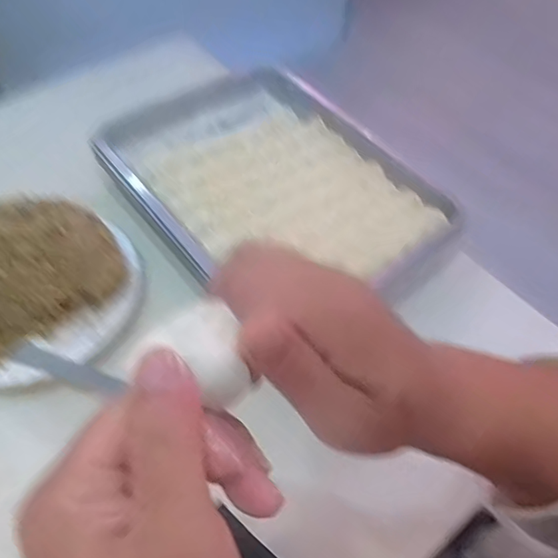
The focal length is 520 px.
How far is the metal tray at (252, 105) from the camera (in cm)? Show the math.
Opposite edges: (146, 106), (400, 299)
Actual span ≈ 38.1 cm
Span in the image = √((400 - 146)² + (299 - 106)²) = 319 px
Distance = focal length × actual span / span in the image = 520 × 38.1 / 319 = 62.1 cm
